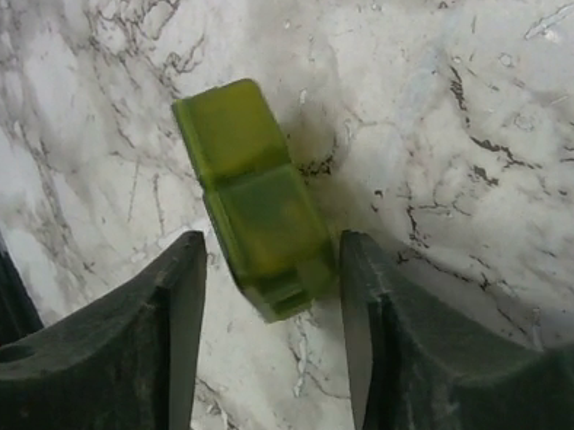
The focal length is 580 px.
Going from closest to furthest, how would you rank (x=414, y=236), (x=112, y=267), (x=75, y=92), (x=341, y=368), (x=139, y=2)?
(x=414, y=236) → (x=341, y=368) → (x=139, y=2) → (x=112, y=267) → (x=75, y=92)

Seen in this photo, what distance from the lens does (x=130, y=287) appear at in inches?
4.16

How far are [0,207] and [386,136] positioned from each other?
357mm

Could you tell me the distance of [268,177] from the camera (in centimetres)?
14.2

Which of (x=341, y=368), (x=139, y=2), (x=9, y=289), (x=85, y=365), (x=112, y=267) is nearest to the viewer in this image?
(x=85, y=365)

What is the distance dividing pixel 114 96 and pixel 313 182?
0.453ft

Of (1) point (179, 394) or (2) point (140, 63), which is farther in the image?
(2) point (140, 63)

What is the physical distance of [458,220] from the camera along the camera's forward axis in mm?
132

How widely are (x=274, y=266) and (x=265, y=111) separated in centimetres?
4.2

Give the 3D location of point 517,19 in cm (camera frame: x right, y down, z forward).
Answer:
(4.9, -4.1, 11.6)

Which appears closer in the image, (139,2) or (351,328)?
(351,328)

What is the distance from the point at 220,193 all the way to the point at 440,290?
0.058m

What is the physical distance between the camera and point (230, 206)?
139 mm

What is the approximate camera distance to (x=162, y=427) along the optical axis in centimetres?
10.0

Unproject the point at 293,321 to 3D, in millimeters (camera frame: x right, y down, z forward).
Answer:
(2, 32, 180)

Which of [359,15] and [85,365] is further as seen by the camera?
[359,15]

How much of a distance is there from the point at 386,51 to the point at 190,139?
5.5 cm

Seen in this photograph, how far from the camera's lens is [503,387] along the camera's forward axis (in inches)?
1.77

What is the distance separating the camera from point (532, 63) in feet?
0.378

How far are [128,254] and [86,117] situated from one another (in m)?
0.079

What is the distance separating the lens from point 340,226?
0.161 meters

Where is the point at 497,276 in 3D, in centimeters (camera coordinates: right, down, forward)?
(4.6, 1.3, 12.6)

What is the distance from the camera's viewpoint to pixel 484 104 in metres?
0.124
